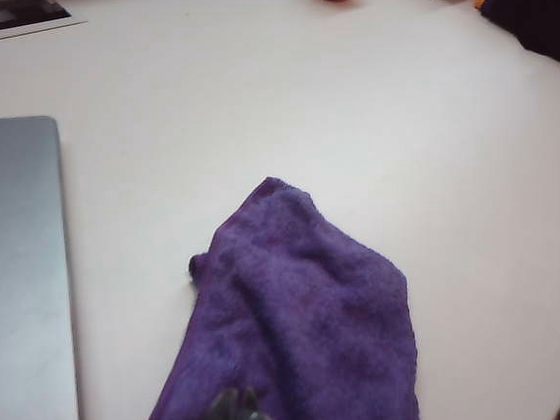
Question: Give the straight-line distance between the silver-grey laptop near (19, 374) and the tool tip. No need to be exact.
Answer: 18 centimetres

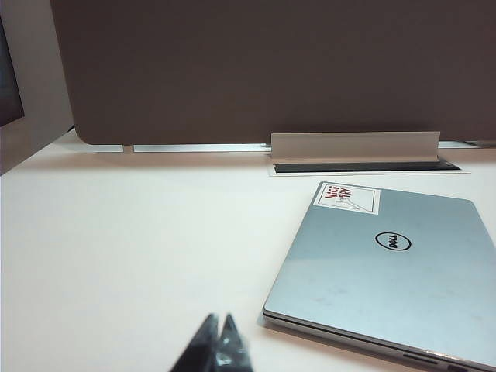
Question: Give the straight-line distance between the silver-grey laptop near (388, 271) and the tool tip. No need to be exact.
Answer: 32 centimetres

